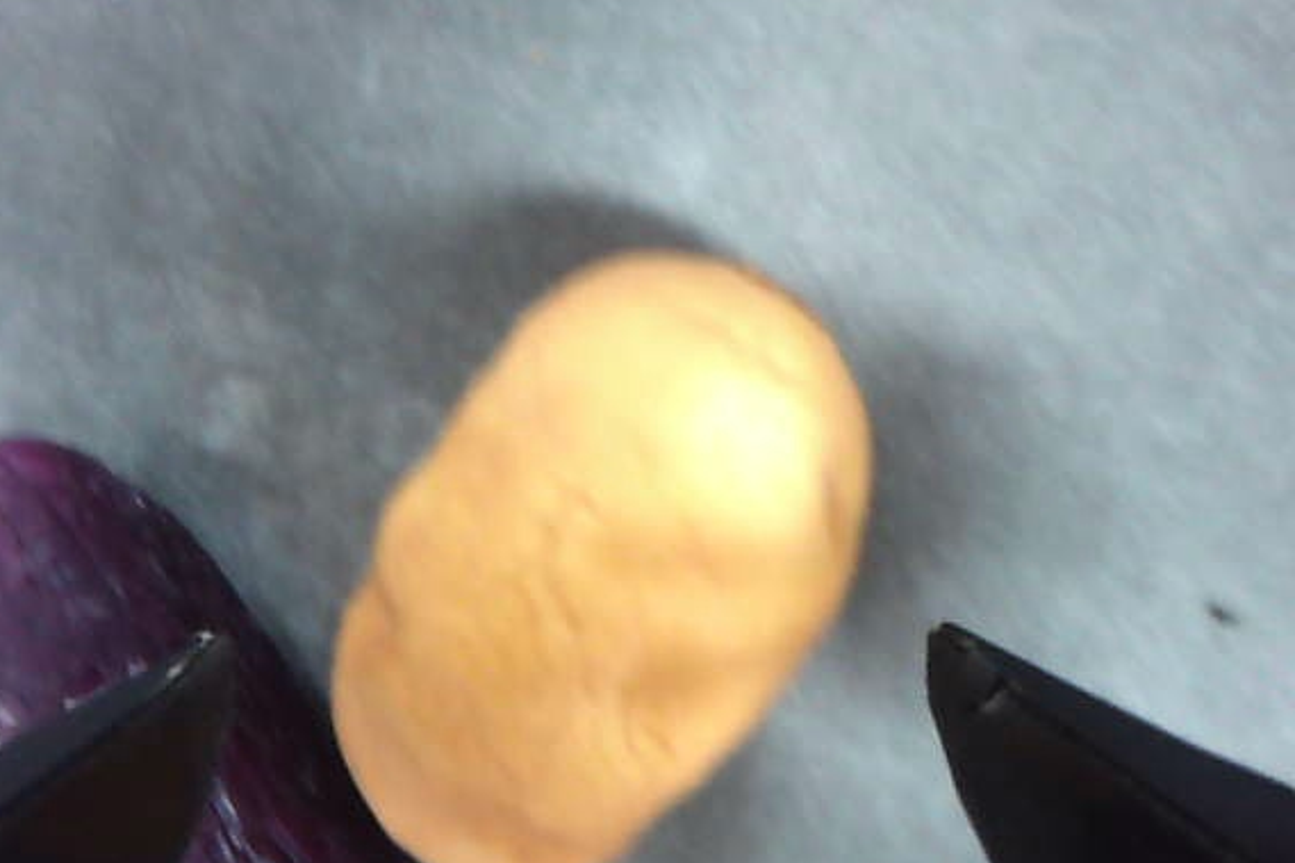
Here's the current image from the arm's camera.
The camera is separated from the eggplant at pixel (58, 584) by 7.0 inches.
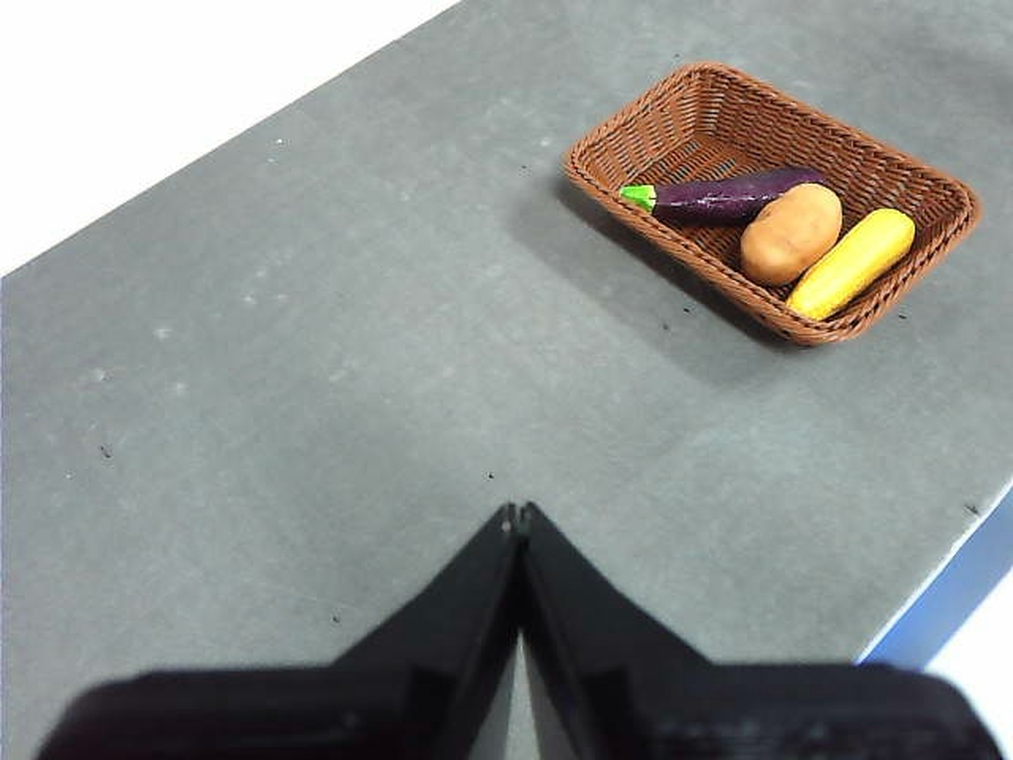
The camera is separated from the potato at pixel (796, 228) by 21.6 inches.
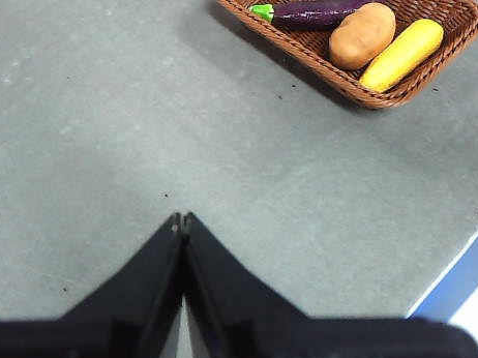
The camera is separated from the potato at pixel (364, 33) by 21.5 inches.
